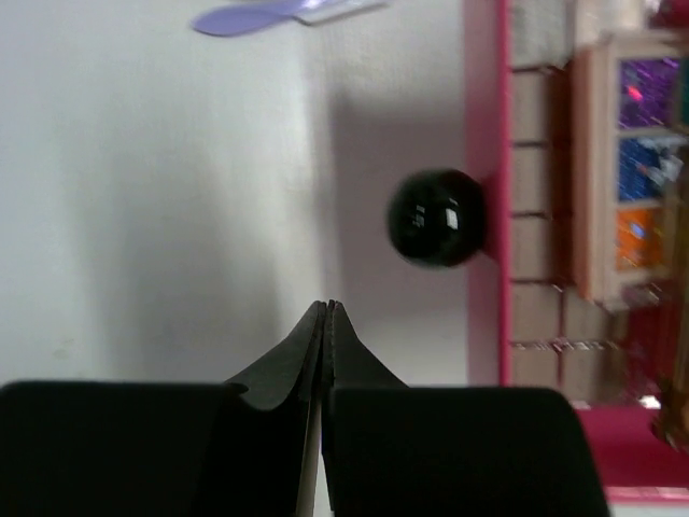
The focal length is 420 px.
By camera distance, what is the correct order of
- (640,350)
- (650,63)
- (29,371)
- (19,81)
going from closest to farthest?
(650,63), (640,350), (19,81), (29,371)

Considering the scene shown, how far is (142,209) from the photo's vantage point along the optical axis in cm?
21.6

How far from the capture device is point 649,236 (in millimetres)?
116

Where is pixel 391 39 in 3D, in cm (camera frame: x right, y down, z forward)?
(2.5, -11.9, 22.1)

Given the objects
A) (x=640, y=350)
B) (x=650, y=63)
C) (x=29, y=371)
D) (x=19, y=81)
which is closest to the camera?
(x=650, y=63)

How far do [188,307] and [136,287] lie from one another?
0.029 metres

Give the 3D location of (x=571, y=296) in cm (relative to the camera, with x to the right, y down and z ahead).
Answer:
(7.1, 1.0, 13.1)

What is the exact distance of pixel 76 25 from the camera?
19.8 cm

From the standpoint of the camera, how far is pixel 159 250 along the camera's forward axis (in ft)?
0.724

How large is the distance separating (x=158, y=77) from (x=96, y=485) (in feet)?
0.726

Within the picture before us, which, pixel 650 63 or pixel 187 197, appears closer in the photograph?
pixel 650 63

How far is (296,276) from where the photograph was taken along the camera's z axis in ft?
0.768

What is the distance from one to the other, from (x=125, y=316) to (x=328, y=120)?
0.150 m

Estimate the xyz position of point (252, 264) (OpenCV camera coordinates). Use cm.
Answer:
(-5.0, 0.0, 22.9)

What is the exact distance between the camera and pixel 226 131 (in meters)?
0.216

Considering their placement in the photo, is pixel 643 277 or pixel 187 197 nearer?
pixel 643 277

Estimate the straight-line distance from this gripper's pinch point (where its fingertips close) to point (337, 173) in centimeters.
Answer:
10.3

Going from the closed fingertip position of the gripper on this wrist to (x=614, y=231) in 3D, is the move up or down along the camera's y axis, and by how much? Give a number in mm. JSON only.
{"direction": "up", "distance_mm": 26}

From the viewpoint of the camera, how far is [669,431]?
122mm

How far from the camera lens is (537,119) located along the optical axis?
0.400 ft

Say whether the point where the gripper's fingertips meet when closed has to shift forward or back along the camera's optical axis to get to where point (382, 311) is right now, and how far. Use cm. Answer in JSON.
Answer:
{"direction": "forward", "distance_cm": 9.6}

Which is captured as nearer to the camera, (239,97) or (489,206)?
(489,206)

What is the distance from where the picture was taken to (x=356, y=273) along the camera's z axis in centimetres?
23.9

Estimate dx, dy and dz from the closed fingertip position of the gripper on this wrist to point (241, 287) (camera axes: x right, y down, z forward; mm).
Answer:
(-50, -5, 81)

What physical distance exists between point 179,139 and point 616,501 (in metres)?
0.230

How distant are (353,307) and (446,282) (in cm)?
5.7

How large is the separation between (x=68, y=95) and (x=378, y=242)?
172mm
